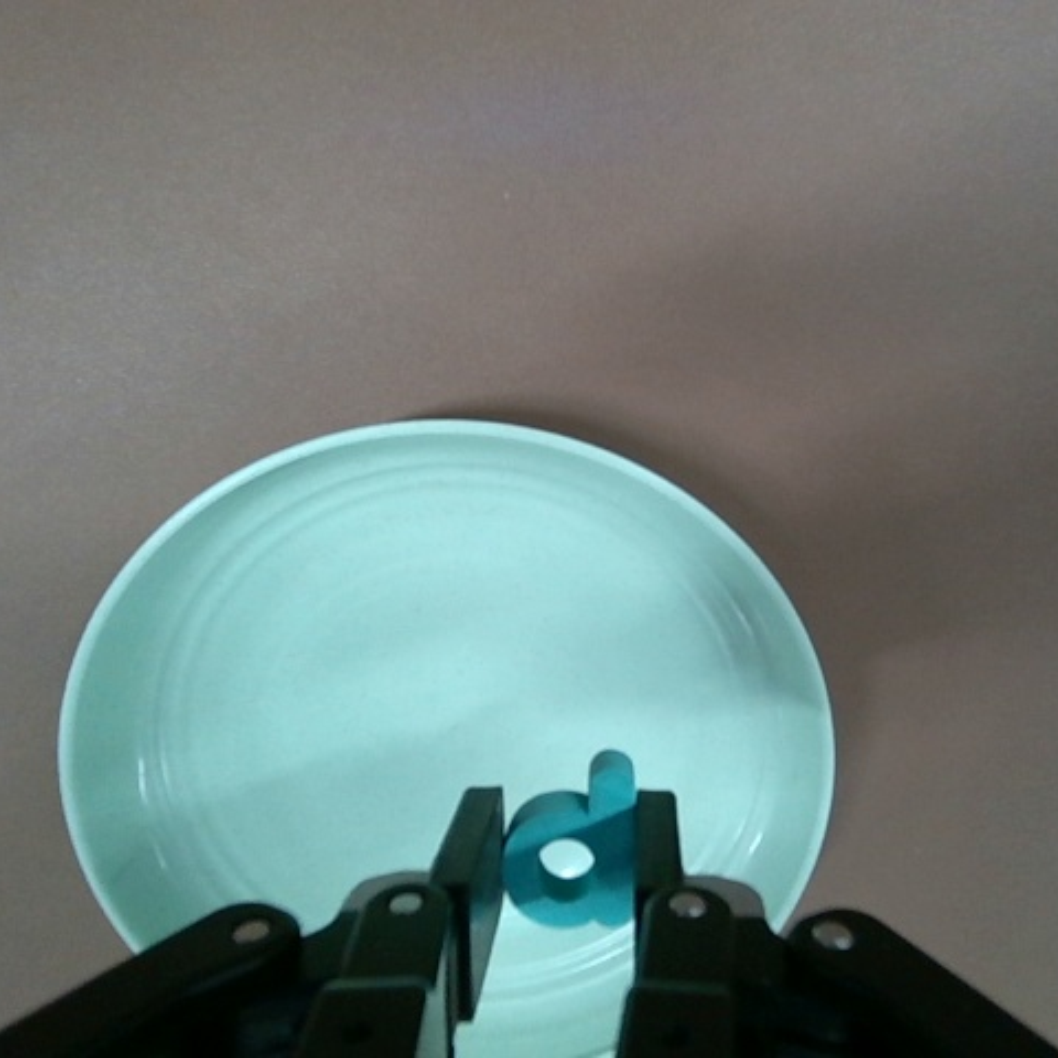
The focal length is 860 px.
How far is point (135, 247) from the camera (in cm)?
20.4
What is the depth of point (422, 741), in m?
0.24
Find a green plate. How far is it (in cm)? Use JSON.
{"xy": [400, 616], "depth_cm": 22.8}
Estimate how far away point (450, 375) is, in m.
0.22
